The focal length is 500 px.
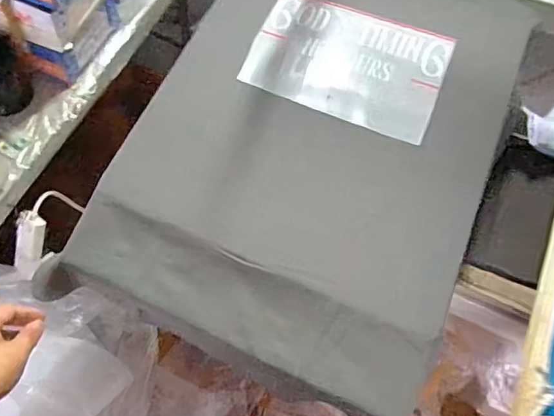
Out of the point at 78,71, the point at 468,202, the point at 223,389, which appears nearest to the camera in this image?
the point at 468,202

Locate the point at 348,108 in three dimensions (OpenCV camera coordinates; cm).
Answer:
(9.1, -13.0, 67.2)

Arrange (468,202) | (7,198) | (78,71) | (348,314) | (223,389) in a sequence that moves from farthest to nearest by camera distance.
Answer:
(223,389) → (78,71) → (7,198) → (468,202) → (348,314)

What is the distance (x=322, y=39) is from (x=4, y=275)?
0.647 metres

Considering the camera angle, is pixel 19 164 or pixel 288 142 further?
pixel 19 164

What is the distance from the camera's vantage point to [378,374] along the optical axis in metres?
0.535

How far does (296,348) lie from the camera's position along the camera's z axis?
0.538 metres

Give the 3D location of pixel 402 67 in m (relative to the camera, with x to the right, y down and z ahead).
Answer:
(0.163, -0.187, 0.688)

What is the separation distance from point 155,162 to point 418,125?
1.084ft

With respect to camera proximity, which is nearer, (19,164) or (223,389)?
(19,164)

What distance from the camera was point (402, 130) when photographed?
655 millimetres

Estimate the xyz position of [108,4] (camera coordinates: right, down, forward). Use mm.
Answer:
(-291, -352, 831)

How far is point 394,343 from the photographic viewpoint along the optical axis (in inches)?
21.27

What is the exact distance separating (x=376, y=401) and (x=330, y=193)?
239 millimetres

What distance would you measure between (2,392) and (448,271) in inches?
18.61

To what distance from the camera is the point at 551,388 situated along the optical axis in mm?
403

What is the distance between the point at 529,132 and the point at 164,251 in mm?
512

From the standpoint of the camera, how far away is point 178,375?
1344 mm

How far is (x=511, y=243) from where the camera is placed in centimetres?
71.7

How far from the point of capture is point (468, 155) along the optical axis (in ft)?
2.070

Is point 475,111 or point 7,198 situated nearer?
point 475,111

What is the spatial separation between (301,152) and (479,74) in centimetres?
25.4

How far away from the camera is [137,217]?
0.563 metres
